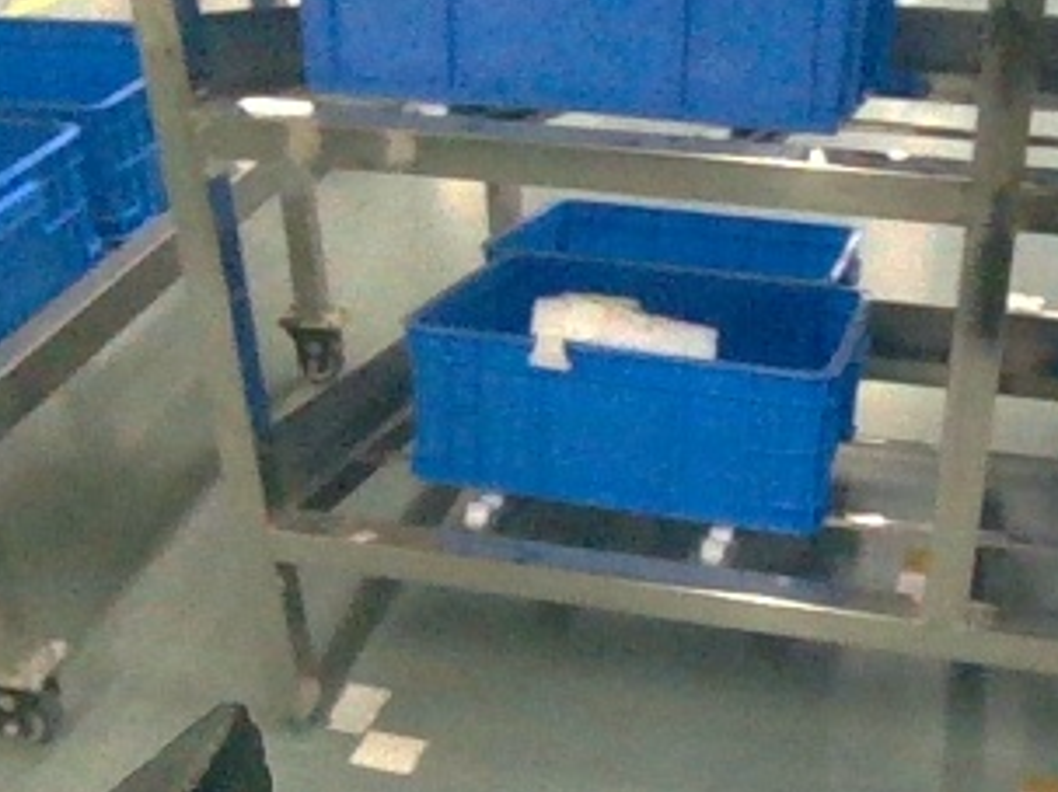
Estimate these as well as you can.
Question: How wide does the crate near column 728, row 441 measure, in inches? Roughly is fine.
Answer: 16 inches

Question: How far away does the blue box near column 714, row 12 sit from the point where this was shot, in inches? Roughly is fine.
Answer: 42 inches

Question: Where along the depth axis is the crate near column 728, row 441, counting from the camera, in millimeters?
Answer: 1318 millimeters

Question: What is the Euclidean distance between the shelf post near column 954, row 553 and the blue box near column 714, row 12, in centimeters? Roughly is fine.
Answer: 48 centimeters

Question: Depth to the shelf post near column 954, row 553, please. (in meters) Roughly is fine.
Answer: 1.19 meters

